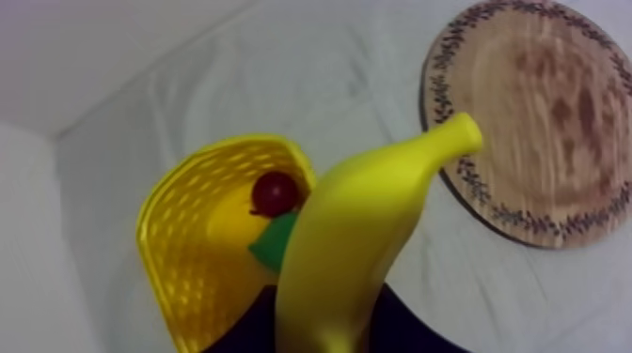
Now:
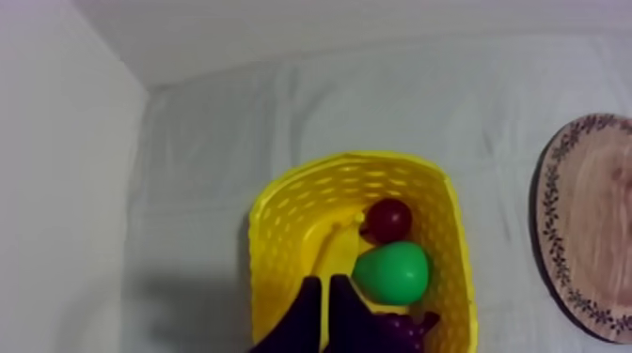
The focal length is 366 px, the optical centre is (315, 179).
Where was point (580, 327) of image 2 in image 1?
[517, 242]
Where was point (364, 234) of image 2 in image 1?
[255, 213]
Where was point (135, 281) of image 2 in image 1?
[99, 314]
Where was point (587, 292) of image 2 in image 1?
[514, 203]
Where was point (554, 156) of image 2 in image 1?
[437, 65]
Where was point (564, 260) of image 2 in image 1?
[477, 176]
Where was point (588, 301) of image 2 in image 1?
[518, 213]
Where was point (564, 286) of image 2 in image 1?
[485, 205]
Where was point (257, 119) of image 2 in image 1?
[142, 132]
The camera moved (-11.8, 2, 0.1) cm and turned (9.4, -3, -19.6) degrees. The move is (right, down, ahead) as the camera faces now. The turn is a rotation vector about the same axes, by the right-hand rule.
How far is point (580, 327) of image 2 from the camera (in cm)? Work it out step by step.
In image 1: (517, 242)
Lens distortion: too large to triangulate
Depth by eye ≈ 32.0 cm
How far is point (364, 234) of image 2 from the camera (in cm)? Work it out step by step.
In image 1: (255, 213)
Lens distortion: small
Without the rotation = (255, 213) rotated by (-9.4, 3, 19.6) degrees = (255, 254)
Parallax in x = 255 − 364 = -109 px
Pixels from centre = 255 − 315 = -60 px
Depth = (focal length × move right − pixels from centre × move ahead) ÷ parallax = (366 × (-11.8) − (-60) × 0.1) ÷ (-109) = (-4318.8 − (-6)) ÷ (-109) = -4312.8 ÷ (-109) = 39.6 cm
